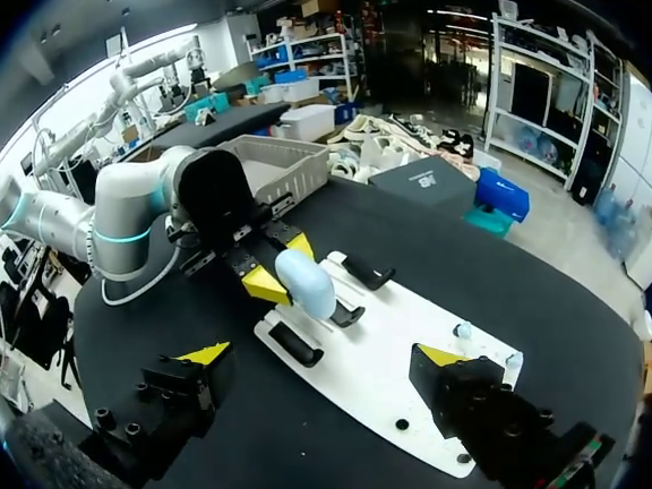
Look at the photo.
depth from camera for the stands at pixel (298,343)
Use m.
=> 0.23m
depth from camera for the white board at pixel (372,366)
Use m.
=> 0.22m
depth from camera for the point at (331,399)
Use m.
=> 0.20m
